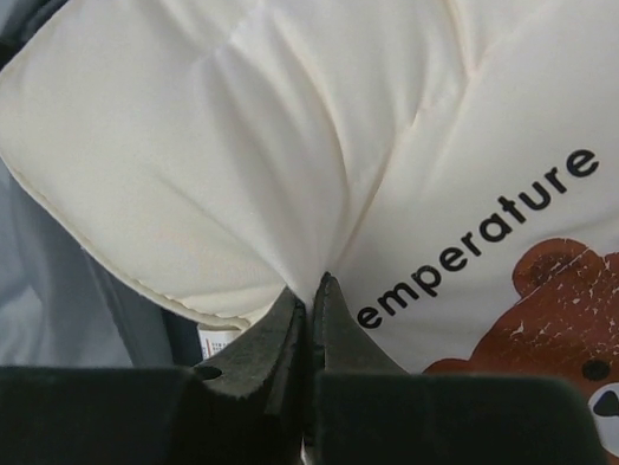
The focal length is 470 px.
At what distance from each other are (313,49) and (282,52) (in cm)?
1.1

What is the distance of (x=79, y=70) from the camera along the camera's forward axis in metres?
0.179

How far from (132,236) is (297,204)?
0.069 meters

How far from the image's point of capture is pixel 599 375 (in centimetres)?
13.7

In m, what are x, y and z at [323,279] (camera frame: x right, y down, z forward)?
(0.004, 0.014, 0.139)

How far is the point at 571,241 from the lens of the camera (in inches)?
5.26

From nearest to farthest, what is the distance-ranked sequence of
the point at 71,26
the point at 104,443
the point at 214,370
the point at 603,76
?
the point at 104,443
the point at 214,370
the point at 603,76
the point at 71,26

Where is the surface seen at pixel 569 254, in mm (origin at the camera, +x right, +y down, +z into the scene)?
(78, 7, 135)

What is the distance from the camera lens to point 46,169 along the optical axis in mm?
192

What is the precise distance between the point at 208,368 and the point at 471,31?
0.116 m

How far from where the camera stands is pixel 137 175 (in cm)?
17.2

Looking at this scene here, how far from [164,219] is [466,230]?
0.105 meters

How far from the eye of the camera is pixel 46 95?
0.186 m

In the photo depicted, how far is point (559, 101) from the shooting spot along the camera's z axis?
0.126m

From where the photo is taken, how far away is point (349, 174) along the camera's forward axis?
148 mm

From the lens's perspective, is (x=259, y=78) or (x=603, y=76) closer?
(x=603, y=76)

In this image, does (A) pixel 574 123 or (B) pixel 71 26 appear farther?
(B) pixel 71 26

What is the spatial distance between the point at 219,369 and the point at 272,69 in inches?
4.21

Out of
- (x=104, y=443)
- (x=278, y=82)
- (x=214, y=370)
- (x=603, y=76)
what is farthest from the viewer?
(x=278, y=82)

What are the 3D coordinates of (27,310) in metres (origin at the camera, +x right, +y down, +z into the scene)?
(-0.248, 0.069, 0.418)

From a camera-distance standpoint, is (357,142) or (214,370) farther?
(357,142)

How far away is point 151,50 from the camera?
16.7 cm

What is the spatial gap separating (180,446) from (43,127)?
192 millimetres
